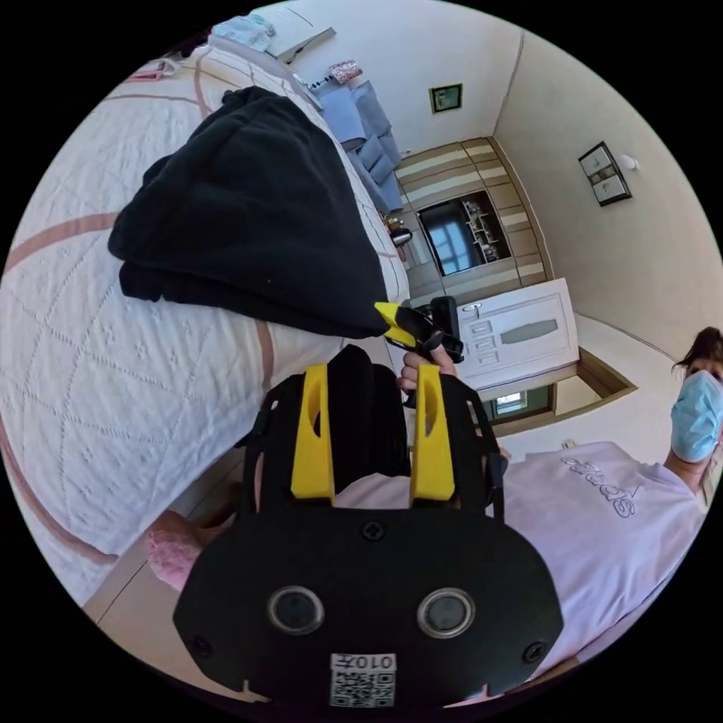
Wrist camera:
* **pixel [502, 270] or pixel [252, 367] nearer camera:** pixel [252, 367]
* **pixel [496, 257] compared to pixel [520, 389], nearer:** pixel [520, 389]
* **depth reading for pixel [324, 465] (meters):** 0.07
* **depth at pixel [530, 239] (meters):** 2.54
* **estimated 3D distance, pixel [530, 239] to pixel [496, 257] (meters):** 0.74
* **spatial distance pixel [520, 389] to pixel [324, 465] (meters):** 2.62
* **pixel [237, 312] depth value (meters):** 0.13
